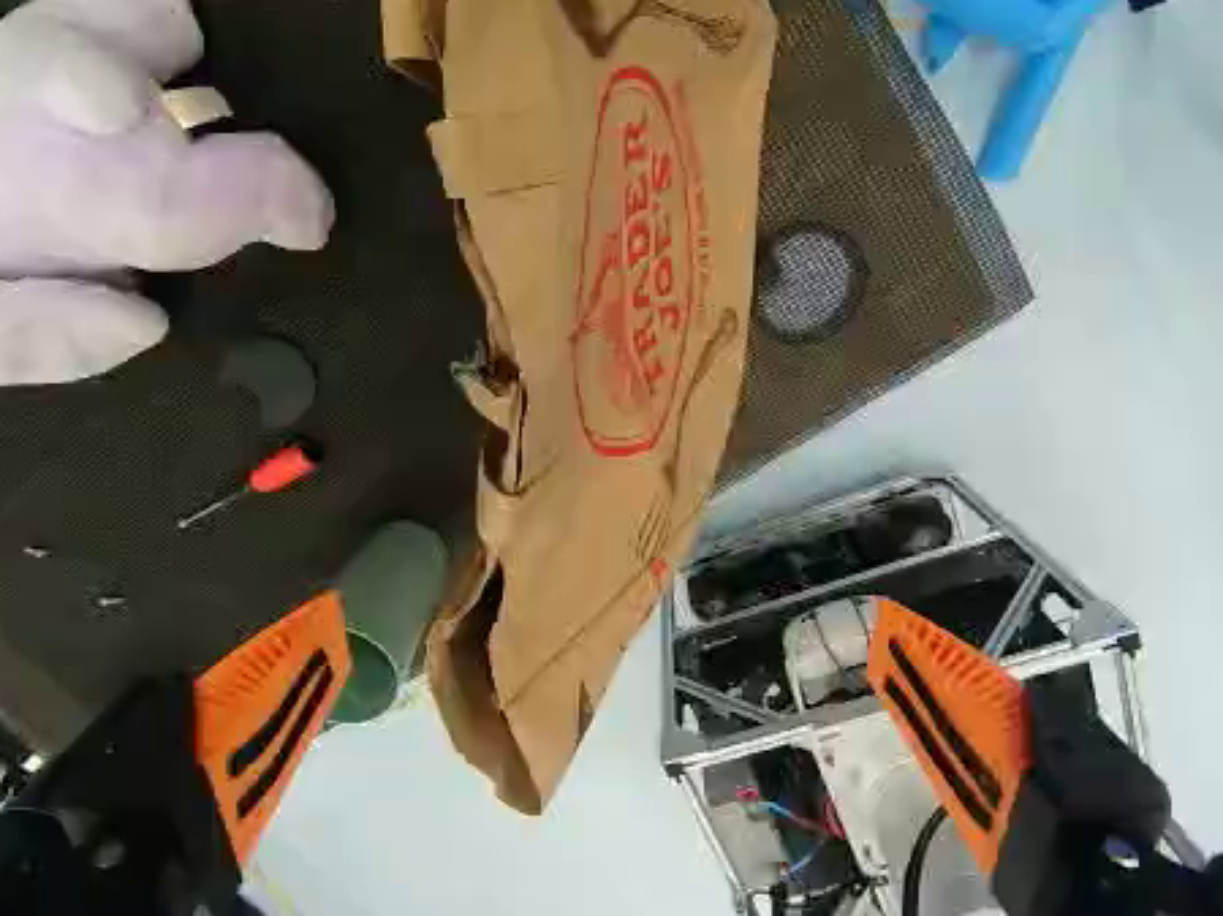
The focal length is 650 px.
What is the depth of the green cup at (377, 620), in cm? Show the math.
Physical size: about 16.8 cm
Opposite edges: (344, 722), (410, 524)
Apparent size = sqrt((410 - 344)^2 + (722 - 524)^2) = 209 px
Depth = focal length * physical size / apparent size = 650 * 16.8 / 209 = 52.2 cm
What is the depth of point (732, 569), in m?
1.117
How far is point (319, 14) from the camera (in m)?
0.441
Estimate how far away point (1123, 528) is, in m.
1.218
